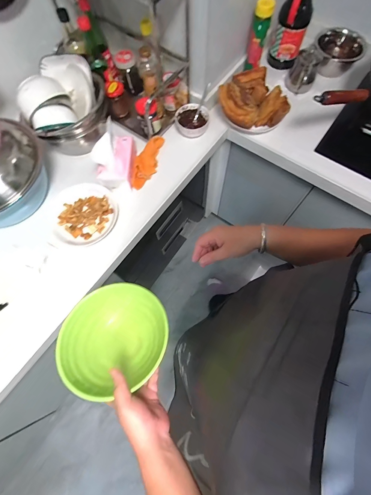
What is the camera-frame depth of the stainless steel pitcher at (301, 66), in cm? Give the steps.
Opposite edges: (316, 47), (290, 92)
Physical size across the view ≈ 17.9 cm
Size in the image = √((316 − 290)² + (92 − 47)²) = 52 px
Focal length ≈ 250 px
Distance from the camera = focal length × physical size / size in the image = 250 × 17.9 / 52 = 86.1 cm
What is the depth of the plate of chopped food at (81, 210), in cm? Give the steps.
Opposite edges: (52, 214), (118, 214)
Physical size across the view ≈ 19.8 cm
Size in the image = 118 − 52 = 66 px
Distance from the camera = focal length × physical size / size in the image = 250 × 19.8 / 66 = 75.0 cm
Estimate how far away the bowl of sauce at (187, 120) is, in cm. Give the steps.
Opposite edges: (191, 103), (191, 138)
Physical size across the view ≈ 12.2 cm
Size in the image = 138 − 103 = 35 px
Distance from the camera = focal length × physical size / size in the image = 250 × 12.2 / 35 = 87.1 cm
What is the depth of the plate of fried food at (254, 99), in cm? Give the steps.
Opposite edges: (234, 75), (272, 128)
Physical size across the view ≈ 21.4 cm
Size in the image = √((272 − 234)² + (128 − 75)²) = 65 px
Distance from the camera = focal length × physical size / size in the image = 250 × 21.4 / 65 = 82.3 cm
